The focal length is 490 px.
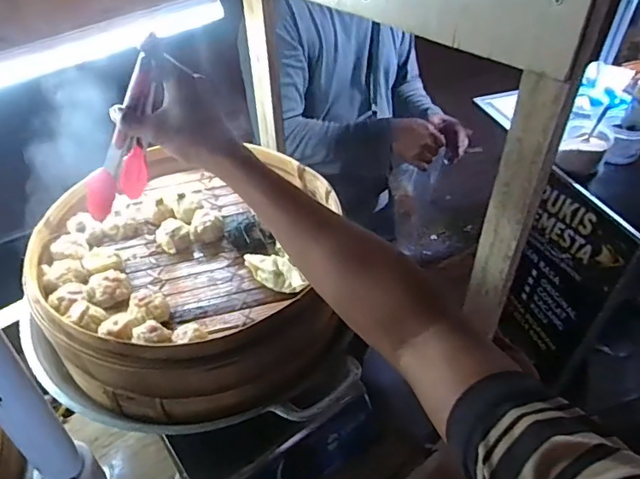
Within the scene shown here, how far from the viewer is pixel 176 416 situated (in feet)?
1.722

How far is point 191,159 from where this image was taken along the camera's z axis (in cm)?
48.4

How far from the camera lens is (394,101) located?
4.150 feet

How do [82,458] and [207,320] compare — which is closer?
[82,458]

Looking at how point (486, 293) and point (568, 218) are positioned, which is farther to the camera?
point (568, 218)

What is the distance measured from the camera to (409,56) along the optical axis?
52.26 inches

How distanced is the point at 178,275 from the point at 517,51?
0.446 metres

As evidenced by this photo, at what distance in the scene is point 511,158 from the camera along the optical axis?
0.522 metres

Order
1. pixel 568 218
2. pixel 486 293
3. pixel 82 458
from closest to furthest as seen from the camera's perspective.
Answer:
pixel 82 458 < pixel 486 293 < pixel 568 218

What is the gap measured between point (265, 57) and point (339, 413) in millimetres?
553

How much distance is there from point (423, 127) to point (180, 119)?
66.7cm

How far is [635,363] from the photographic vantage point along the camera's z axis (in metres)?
1.308

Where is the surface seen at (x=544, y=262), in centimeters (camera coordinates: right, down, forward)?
(61.5, 6.6, 139.4)

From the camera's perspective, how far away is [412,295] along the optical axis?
0.410 metres

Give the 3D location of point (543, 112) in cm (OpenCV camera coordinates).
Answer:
(20.4, -11.6, 47.0)

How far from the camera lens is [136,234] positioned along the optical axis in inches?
26.53

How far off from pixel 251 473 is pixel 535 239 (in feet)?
3.458

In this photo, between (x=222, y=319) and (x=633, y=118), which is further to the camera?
(x=633, y=118)

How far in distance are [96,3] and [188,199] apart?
263 millimetres

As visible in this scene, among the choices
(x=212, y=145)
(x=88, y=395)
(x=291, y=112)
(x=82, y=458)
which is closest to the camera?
(x=82, y=458)

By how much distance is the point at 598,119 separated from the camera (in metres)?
1.293

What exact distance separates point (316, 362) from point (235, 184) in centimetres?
21.4

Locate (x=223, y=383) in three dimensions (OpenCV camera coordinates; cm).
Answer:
(-10.4, 15.6, 52.1)
